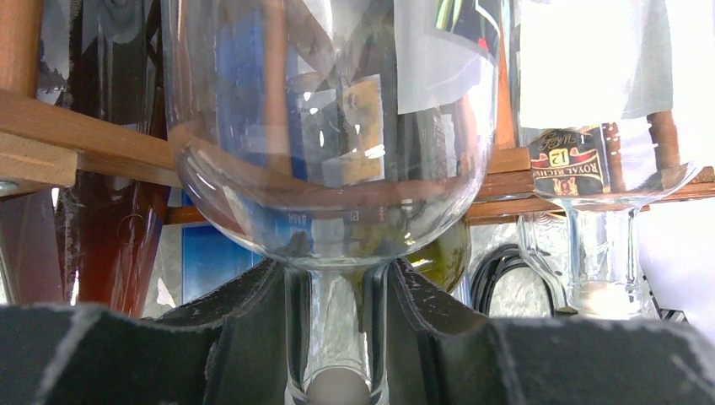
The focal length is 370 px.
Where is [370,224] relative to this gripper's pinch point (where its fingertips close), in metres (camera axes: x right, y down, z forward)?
(0.010, -0.012, -0.053)

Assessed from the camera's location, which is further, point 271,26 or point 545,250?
point 545,250

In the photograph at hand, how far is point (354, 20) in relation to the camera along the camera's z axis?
8.5 centimetres

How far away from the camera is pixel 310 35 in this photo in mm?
84

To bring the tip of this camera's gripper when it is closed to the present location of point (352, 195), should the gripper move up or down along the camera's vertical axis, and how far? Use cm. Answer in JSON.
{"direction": "up", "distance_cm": 2.0}

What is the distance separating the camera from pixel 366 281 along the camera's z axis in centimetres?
11.4

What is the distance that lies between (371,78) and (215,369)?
2.75 inches

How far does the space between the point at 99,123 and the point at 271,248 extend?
0.173 feet

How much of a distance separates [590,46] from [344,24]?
0.20m

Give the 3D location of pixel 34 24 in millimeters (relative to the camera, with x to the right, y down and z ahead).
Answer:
(-74, -41, 83)

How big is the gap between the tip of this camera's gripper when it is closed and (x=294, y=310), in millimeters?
39

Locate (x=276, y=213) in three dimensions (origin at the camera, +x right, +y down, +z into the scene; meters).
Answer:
(-0.021, 0.002, 0.096)

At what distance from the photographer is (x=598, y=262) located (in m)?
0.19

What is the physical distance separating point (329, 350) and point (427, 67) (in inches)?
3.53

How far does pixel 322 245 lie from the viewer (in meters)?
0.10

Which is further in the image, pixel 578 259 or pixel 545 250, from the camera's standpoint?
pixel 545 250

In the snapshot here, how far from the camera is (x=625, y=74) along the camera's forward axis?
209mm

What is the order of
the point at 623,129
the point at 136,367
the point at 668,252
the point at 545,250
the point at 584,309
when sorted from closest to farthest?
the point at 136,367 < the point at 584,309 < the point at 623,129 < the point at 545,250 < the point at 668,252

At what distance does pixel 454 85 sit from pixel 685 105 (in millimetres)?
182

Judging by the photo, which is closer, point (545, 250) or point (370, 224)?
point (370, 224)

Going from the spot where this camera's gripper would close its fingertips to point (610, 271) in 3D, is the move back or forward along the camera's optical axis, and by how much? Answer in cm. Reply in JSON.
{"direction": "forward", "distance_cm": 3.9}

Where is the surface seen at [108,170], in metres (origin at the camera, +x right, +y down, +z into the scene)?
(-0.071, -0.010, 0.103)

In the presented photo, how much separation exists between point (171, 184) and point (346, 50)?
8.0 cm

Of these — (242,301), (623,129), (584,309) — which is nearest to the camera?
(242,301)

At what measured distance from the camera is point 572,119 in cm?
22.4

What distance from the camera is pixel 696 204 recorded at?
52.8 centimetres

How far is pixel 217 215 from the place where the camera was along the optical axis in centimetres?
10.3
